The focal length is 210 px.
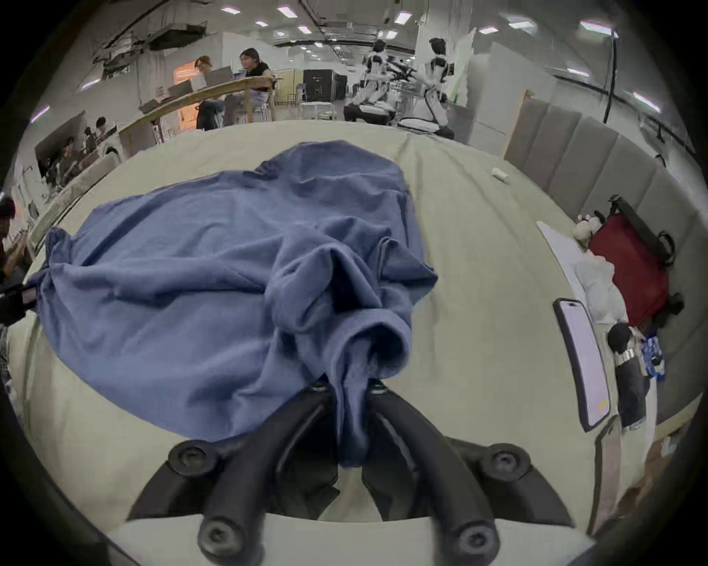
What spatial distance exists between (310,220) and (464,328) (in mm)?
152

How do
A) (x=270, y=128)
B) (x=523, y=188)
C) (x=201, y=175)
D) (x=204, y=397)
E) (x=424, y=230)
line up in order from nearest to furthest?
(x=204, y=397) < (x=424, y=230) < (x=201, y=175) < (x=523, y=188) < (x=270, y=128)

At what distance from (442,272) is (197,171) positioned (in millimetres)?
450

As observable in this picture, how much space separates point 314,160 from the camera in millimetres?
233

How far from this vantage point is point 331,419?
0.072 m

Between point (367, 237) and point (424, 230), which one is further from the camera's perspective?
point (424, 230)

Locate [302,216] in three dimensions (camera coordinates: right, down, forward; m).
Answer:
(-0.045, -0.058, 0.173)

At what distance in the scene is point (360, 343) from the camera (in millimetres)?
102

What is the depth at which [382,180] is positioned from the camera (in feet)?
0.644

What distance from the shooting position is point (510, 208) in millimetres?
304

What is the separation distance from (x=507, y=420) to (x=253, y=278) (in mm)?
201

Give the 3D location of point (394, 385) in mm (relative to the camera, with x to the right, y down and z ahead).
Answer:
(23, 57, 107)

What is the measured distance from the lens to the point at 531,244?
0.787 ft

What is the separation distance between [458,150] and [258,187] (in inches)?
25.26

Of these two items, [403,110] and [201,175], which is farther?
[403,110]

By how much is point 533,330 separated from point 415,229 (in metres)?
0.153

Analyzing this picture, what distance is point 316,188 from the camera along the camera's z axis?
0.634 feet

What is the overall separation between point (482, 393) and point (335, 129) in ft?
2.237

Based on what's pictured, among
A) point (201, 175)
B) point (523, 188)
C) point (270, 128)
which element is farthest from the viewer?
point (270, 128)

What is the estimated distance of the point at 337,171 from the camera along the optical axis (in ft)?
0.765

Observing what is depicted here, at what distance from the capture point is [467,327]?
0.146 meters

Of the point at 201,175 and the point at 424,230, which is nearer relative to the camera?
the point at 424,230

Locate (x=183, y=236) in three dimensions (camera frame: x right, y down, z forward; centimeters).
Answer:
(-17.2, -4.7, 16.3)
